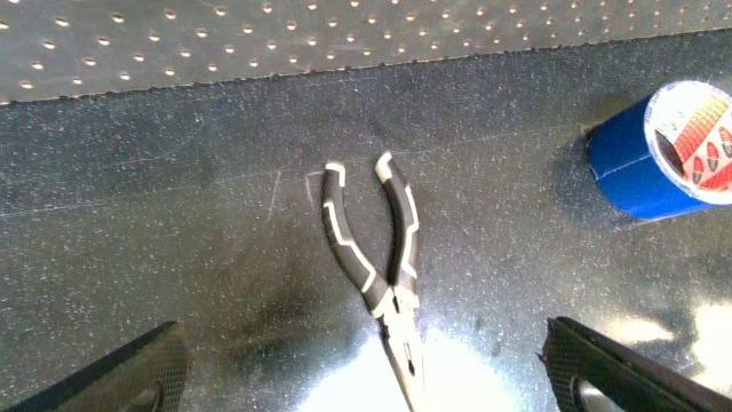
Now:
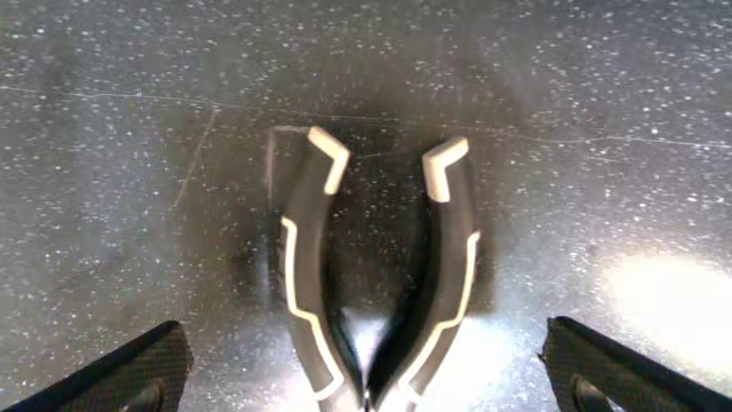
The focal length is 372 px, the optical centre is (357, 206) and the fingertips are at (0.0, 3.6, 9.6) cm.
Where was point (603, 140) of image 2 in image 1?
[446, 145]
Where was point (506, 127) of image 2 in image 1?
[404, 150]
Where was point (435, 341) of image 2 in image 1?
[410, 238]
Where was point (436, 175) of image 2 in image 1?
[382, 168]
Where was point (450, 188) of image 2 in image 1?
[390, 170]
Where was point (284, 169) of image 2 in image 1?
[315, 191]
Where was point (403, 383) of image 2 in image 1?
[403, 265]
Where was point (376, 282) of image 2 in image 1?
[373, 232]
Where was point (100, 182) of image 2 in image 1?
[229, 219]
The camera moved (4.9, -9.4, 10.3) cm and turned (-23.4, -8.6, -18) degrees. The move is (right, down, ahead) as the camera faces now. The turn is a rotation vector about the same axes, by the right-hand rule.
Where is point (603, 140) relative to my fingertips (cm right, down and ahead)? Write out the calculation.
In image 1: (446, 145)
Lens distortion: small
With the camera's turn undone = (446, 145) rotated by (23.4, 8.6, 18) degrees = (572, 11)
Parallax in y = 11 - 140 = -129 px
Pixels from centre = 11 - 206 = -195 px
Depth = (focal length * move down - pixels from centre * move ahead) / parallax = (372 * (-9.4) - (-195) * 10.3) / (-129) = (-3496.8 - (-2008.5)) / (-129) = -1488.3 / (-129) = 11.5 cm
Right of the camera = (x - centre x) * depth / focal length = (603 - 357) * 11.5 / 372 = 7.6 cm
Down from the camera = (y - centre y) * depth / focal length = (140 - 206) * 11.5 / 372 = -2.0 cm
From the fingertips = (right, down, depth) - fingertips = (7.6, -2.0, 11.5) - (0.0, 3.6, 9.6) = (7.6, -5.6, 1.9) cm
Is that point where the fingertips would close? no
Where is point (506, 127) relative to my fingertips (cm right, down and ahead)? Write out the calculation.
In image 1: (404, 150)
Lens distortion: small
With the camera's turn undone = (404, 150) rotated by (23.4, 8.6, 18) degrees = (520, 3)
Parallax in y = 3 - 127 = -124 px
Pixels from centre = 3 - 206 = -203 px
Depth = (focal length * move down - pixels from centre * move ahead) / parallax = (372 * (-9.4) - (-203) * 10.3) / (-124) = (-3496.8 - (-2090.9)) / (-124) = -1405.9 / (-124) = 11.3 cm
Right of the camera = (x - centre x) * depth / focal length = (506 - 357) * 11.3 / 372 = 4.5 cm
Down from the camera = (y - centre y) * depth / focal length = (127 - 206) * 11.3 / 372 = -2.4 cm
From the fingertips = (right, down, depth) - fingertips = (4.5, -2.4, 11.3) - (0.0, 3.6, 9.6) = (4.5, -6.0, 1.7) cm
Is that point where the fingertips would close? no
